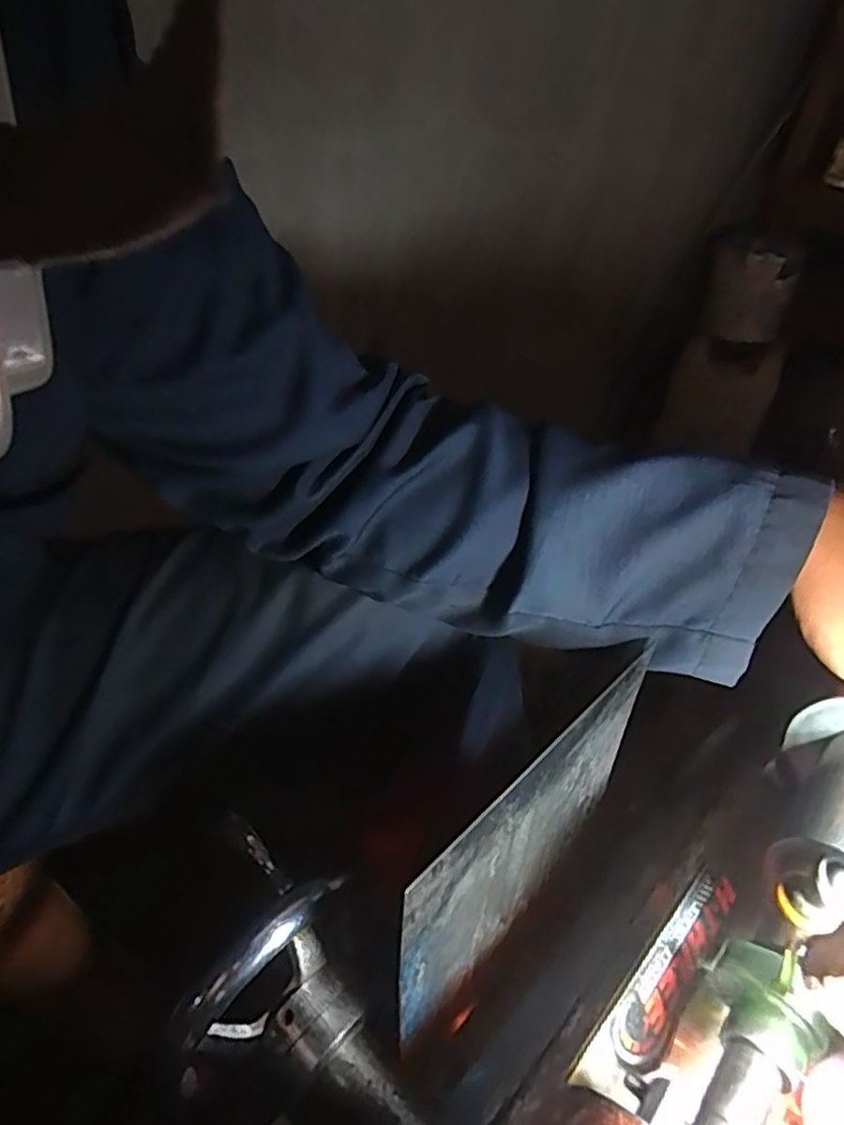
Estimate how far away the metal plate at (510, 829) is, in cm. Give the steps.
Edges: (646, 669), (399, 985)
Actual size ≈ 19.6 cm
Size in the image = √((646 − 399)² + (985 − 669)²) = 401 px
Focal length ≈ 650 px
Distance = focal length × actual size ÷ size in the image = 650 × 19.6 ÷ 401 = 31.8 cm
